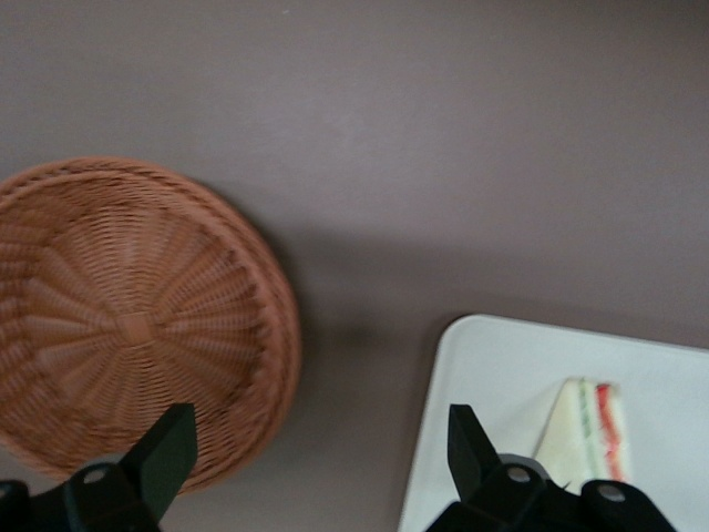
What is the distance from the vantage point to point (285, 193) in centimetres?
37.4

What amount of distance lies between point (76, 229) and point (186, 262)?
9.7cm

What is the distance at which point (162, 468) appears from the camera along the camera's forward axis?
12.2 centimetres

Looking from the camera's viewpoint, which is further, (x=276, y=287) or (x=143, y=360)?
(x=143, y=360)

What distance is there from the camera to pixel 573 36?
0.347m

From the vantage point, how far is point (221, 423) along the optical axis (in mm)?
395

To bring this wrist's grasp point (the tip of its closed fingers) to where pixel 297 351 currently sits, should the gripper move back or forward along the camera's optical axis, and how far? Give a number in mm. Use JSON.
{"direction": "forward", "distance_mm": 183}

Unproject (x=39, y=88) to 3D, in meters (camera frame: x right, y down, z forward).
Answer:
(-0.267, -0.154, 0.359)

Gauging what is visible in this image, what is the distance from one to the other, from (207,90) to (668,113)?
387mm

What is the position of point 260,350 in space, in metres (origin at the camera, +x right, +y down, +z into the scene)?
(-0.087, 0.071, 0.389)

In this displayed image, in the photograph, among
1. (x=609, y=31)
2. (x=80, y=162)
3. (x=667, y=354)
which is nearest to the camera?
(x=80, y=162)

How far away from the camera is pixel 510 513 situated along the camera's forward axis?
0.089 metres

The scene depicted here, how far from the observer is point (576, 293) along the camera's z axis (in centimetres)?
39.0

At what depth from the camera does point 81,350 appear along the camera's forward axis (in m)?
0.390

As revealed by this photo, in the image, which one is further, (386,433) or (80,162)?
(386,433)

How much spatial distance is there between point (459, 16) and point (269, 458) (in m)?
0.434

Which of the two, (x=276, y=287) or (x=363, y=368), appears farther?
(x=363, y=368)

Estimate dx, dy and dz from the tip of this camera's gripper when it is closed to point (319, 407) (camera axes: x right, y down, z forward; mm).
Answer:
(-24, 78, 250)

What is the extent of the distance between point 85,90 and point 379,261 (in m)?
0.287

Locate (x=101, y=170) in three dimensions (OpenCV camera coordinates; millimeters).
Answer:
(-189, -75, 315)

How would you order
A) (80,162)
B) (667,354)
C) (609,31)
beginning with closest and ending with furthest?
(80,162)
(609,31)
(667,354)

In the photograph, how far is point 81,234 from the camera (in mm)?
370

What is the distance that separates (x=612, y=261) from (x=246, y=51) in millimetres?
365

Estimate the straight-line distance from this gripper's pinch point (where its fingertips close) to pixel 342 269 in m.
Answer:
0.230

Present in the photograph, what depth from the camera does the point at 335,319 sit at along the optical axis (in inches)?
15.59

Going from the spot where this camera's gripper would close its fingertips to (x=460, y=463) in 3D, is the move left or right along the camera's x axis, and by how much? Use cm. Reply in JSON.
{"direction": "right", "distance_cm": 4.3}

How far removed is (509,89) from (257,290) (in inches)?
10.74
